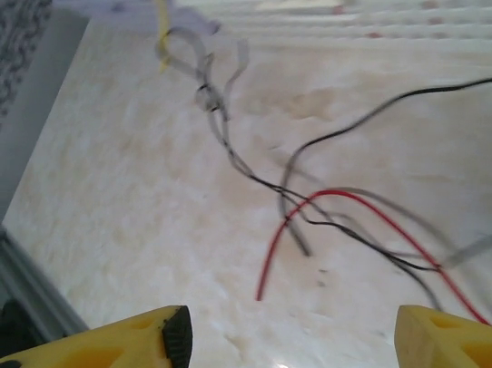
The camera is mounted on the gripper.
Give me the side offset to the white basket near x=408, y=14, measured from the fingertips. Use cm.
right by 6.6 cm
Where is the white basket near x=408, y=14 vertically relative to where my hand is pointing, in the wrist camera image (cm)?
up by 7.4 cm
